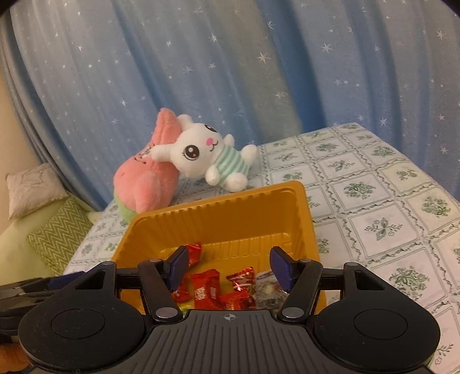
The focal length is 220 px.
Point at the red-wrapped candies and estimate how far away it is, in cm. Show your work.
Location: (207, 291)
Endpoints: (193, 290), (220, 289)
Span in the image = sqrt((220 - 193)^2 + (290 - 289)^2) = 27 px
Real span ≈ 3.0 cm
Depth = focal length * real span / span in the image = 220 * 3.0 / 27 = 24.4 cm
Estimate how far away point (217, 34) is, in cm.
47.9
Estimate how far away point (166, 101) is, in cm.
71.4
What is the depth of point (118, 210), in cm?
55.6
